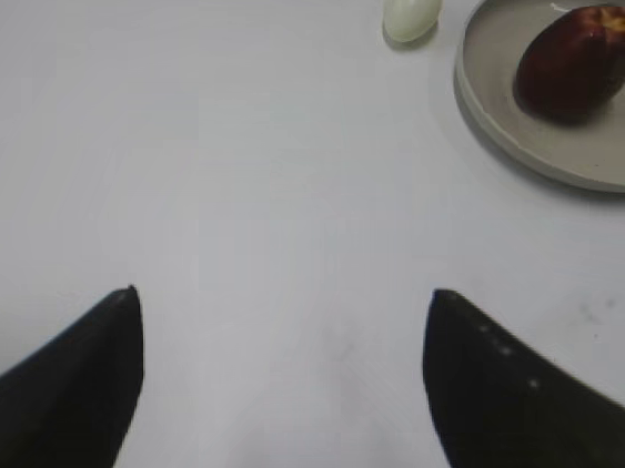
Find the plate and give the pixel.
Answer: [493, 101]
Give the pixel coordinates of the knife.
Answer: I don't see any knife in this image.
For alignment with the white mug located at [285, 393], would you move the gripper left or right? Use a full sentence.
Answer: I don't see any white mug in this image.
